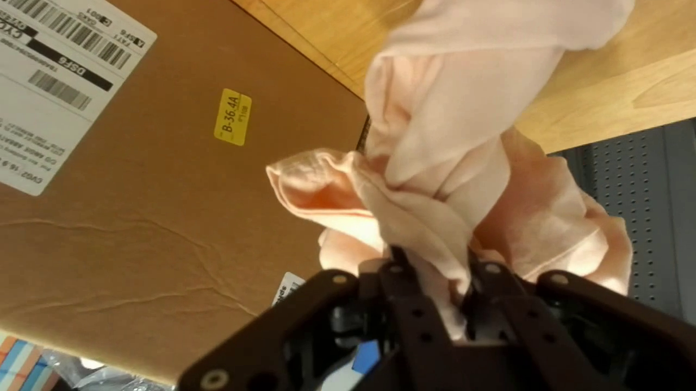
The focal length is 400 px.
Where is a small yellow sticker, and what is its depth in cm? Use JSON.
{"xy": [232, 117], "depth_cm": 34.2}
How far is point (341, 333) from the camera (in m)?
0.119
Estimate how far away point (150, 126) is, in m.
0.299
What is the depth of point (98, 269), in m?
0.259
